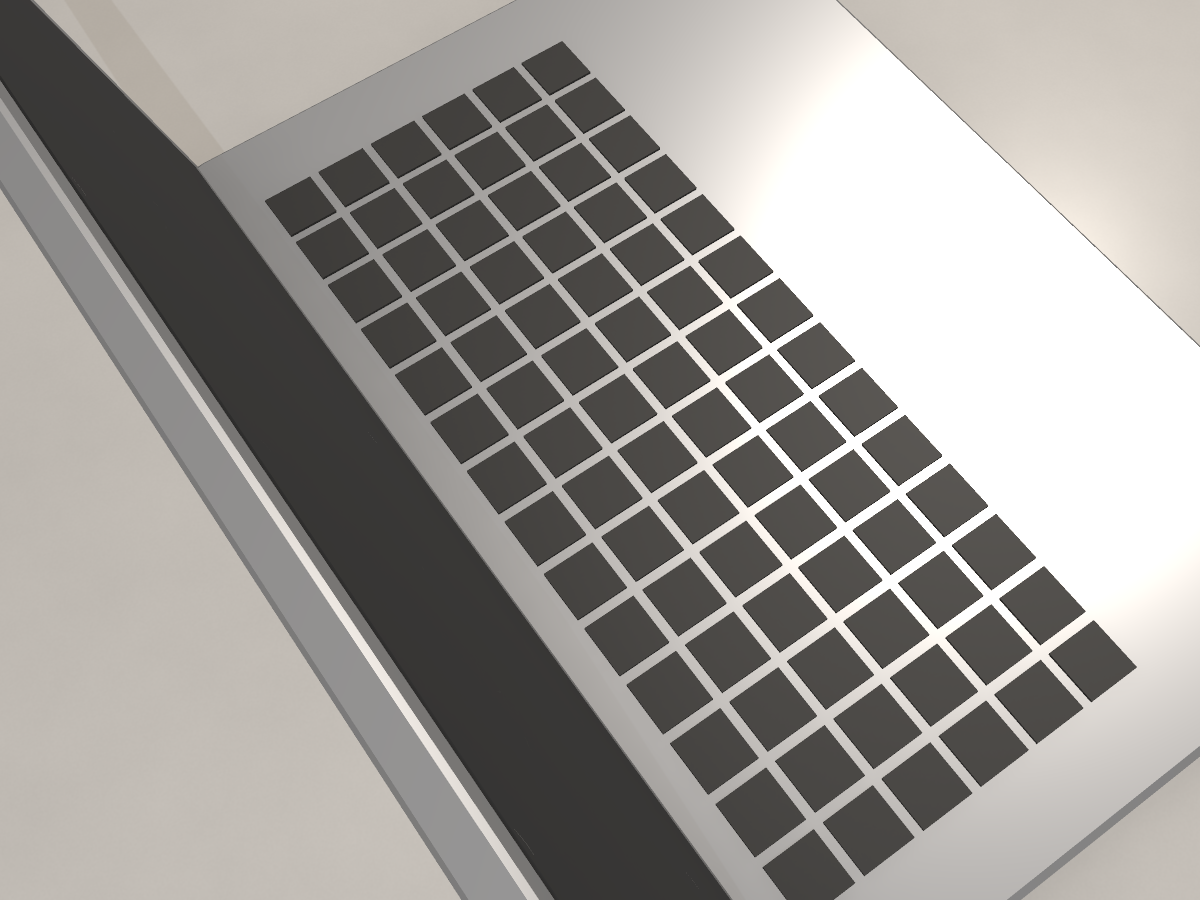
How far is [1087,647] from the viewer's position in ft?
1.28

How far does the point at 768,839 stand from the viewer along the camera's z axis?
368 mm

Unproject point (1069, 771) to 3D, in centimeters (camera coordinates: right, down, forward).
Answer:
(11.8, 8.1, 37.6)

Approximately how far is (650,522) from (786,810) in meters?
0.09

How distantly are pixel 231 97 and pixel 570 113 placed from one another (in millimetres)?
115

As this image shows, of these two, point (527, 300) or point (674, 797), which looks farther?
point (527, 300)

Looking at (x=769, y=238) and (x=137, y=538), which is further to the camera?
(x=769, y=238)

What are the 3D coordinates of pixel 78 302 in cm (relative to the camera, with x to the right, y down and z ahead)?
(-7.8, -2.2, 22.4)

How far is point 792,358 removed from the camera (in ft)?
1.42

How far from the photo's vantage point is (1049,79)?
49.6 cm

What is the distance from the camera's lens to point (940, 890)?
1.190 feet

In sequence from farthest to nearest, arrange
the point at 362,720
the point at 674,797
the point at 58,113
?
1. the point at 674,797
2. the point at 58,113
3. the point at 362,720

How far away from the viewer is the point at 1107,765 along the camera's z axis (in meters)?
0.38

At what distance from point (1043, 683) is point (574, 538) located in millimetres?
128

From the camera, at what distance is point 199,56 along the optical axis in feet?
1.65

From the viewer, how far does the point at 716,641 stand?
39.2 centimetres

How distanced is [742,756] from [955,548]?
8.3 centimetres

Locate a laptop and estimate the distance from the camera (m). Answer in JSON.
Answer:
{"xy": [662, 445], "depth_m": 0.418}
